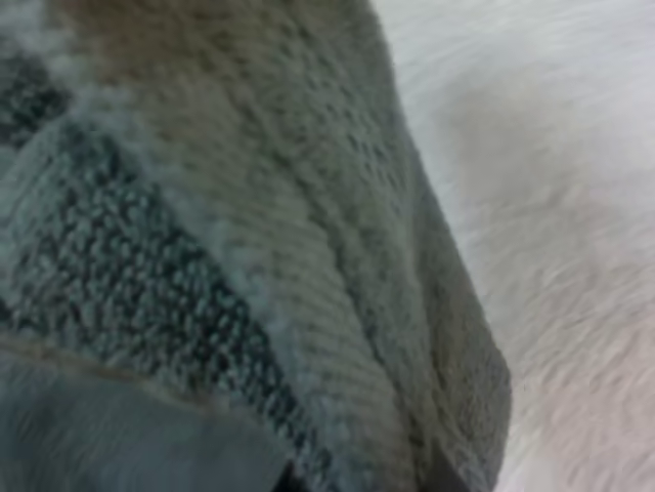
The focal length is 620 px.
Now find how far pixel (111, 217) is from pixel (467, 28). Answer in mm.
About 173 mm.
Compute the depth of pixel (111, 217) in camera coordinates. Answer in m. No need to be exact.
I'd estimate 0.06 m.
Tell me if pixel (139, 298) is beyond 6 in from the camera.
no
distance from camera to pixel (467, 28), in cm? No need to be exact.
I'd say 21 cm.
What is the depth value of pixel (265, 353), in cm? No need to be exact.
Depth: 7 cm.
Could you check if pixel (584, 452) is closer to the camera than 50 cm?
yes
